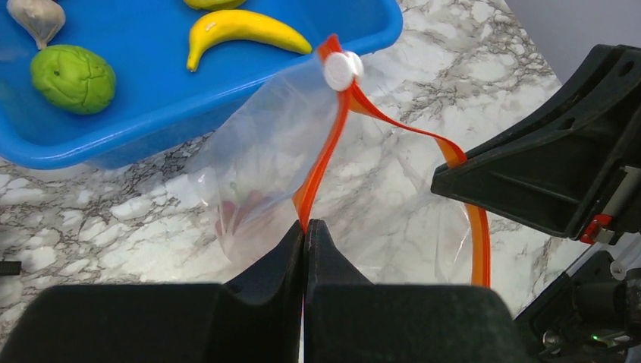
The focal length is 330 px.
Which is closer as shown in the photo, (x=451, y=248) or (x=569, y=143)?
(x=569, y=143)

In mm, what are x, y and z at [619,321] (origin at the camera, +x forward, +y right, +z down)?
(408, 380, 178)

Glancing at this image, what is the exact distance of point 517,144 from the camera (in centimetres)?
18.8

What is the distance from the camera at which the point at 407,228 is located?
1.438 ft

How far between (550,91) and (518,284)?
36.1 centimetres

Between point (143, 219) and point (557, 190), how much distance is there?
373 millimetres

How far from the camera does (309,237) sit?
118 millimetres

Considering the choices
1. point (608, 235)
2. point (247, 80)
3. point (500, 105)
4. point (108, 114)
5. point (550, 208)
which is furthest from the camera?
point (500, 105)

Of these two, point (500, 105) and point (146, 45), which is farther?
point (500, 105)

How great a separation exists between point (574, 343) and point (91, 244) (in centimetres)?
61.9

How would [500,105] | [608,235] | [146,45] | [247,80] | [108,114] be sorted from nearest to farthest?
[608,235] → [247,80] → [108,114] → [146,45] → [500,105]

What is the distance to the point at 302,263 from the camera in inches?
3.67

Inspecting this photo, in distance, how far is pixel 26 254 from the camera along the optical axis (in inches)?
12.68

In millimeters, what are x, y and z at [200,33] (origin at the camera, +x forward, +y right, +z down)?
(399, -145, -179)

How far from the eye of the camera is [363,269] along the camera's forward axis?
0.407 meters

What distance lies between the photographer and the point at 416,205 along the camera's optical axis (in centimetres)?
45.2

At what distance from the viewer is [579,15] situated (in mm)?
568

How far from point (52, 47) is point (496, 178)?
40.2 centimetres

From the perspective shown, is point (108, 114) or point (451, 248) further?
point (451, 248)

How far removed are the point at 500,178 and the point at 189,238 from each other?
0.311m

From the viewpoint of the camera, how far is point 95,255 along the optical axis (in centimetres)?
33.6

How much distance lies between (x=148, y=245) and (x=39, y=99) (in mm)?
175

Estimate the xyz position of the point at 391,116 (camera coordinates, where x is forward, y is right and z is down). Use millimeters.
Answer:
(480, 103, -94)
